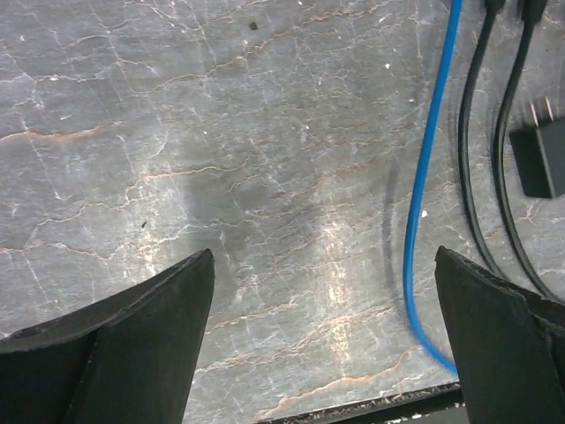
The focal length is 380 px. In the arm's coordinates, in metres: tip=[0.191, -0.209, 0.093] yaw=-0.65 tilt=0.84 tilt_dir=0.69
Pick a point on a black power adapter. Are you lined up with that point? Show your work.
Black power adapter: at (546, 141)
Going straight down, the gripper lands at: (289, 234)
Gap right in the image ≈ 0.161 m
Gap up in the image ≈ 0.059 m
Image right, in the arm's axes = (cos(yaw), sin(yaw)) = (cos(-0.65), sin(-0.65)) = (0.796, -0.605)
Image up, in the arm's axes = (-sin(yaw), cos(yaw)) = (0.605, 0.796)
Move = gap right * image right + gap up * image up = 0.161 * (0.796, -0.605) + 0.059 * (0.605, 0.796) = (0.164, -0.050) m
Target = tip + move = (0.191, -0.209) + (0.164, -0.050) = (0.355, -0.259) m
Distance to move = sqrt(0.164^2 + (-0.050)^2) = 0.171 m
Lined up (within 0.02 m)? 0.171 >= 0.02, so no
